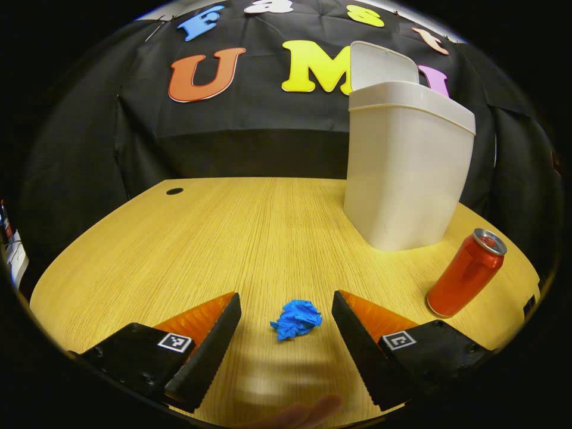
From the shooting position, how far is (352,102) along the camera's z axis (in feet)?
0.887

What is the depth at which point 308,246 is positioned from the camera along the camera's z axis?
26.8 centimetres

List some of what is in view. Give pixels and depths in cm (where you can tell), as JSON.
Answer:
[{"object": "wooden table", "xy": [219, 238], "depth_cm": 27.9}, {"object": "crumpled blue paper", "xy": [296, 319], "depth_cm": 13.9}, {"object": "white bin", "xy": [408, 173], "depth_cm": 19.7}, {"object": "red pop can", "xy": [466, 273]}]

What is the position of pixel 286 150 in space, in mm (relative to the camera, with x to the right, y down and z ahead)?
(3, -231, 573)

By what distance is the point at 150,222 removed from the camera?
1.026 ft

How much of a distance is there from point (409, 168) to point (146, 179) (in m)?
0.822

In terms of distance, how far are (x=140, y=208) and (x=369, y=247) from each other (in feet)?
1.667

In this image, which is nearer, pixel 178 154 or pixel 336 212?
pixel 336 212

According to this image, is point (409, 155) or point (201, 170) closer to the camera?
point (409, 155)

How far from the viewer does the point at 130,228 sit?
28.6 centimetres

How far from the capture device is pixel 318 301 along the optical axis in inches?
6.92

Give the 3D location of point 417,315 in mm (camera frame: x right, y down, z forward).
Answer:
(142, 123, 141)

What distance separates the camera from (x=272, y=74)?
0.474 m

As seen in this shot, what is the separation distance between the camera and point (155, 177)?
0.606 meters

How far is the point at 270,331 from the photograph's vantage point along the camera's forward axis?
14.1cm

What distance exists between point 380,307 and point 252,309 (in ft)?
0.389

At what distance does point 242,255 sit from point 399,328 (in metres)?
0.209

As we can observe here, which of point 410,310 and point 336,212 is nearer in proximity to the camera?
point 410,310
